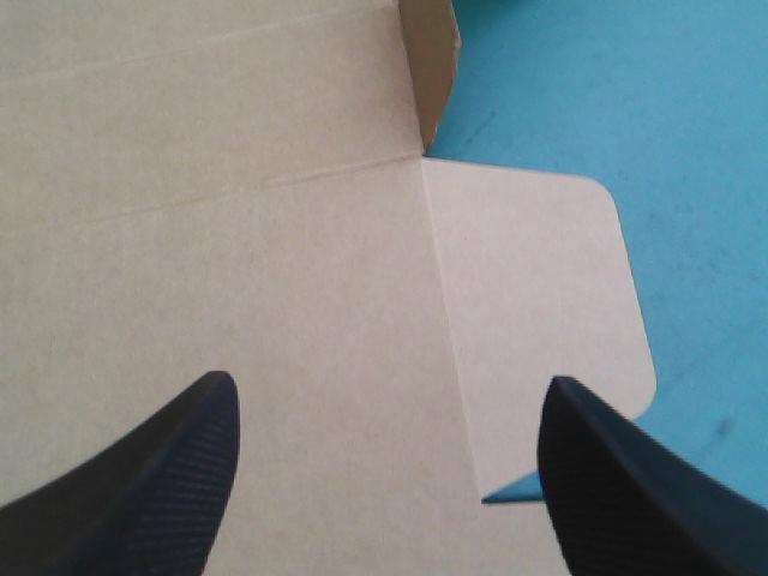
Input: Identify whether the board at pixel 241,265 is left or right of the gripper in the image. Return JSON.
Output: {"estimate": "left"}
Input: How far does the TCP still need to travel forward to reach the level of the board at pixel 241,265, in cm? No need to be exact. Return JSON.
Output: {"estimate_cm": 21}
